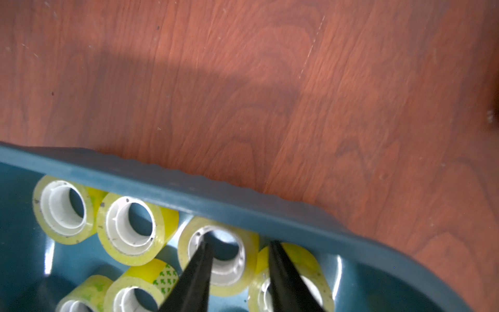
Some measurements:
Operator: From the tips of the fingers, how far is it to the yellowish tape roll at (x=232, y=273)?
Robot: 2.1 centimeters
